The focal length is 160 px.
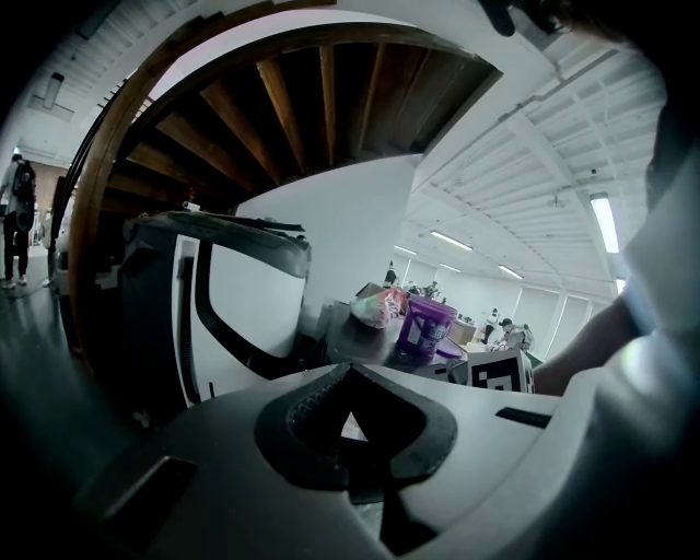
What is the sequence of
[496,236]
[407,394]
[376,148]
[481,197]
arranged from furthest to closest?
[496,236] → [481,197] → [376,148] → [407,394]

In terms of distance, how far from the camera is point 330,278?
1707 millimetres

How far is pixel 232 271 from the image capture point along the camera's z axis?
0.379 m

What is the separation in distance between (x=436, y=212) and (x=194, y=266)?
11.607 feet

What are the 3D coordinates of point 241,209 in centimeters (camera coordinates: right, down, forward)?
(-113.1, -77.2, 149.4)

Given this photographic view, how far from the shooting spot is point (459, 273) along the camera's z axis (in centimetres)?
462.1

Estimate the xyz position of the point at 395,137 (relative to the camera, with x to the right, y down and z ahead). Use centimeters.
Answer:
(47.5, -145.1, 130.7)

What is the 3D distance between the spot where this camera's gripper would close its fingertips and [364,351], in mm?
335

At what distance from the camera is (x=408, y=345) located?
48.9 centimetres

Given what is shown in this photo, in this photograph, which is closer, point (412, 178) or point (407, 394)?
point (407, 394)

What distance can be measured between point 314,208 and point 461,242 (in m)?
3.729

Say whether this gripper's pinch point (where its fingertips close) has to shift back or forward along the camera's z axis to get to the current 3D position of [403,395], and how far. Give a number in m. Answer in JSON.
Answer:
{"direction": "back", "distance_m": 0.041}

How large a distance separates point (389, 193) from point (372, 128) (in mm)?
665

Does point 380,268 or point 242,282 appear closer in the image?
point 242,282

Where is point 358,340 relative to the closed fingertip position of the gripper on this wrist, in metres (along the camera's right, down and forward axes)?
(0.022, 0.121, 0.363)

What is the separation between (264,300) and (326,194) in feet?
4.756

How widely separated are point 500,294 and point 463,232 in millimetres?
2775

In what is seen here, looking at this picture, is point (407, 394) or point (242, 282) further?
point (242, 282)

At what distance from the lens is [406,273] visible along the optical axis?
4625 millimetres

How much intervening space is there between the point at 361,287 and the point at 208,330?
149.8 centimetres

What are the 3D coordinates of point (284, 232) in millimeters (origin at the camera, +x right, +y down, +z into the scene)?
(-250, -198, 620)

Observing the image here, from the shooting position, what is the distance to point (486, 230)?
2.626 metres

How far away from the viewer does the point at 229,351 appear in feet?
1.297

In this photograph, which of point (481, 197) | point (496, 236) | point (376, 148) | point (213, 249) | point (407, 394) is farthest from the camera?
point (496, 236)

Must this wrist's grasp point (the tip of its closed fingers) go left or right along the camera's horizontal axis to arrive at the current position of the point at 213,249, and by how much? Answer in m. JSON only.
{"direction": "left", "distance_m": 0.348}

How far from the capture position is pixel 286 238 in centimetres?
54.1

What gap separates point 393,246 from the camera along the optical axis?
173.2cm
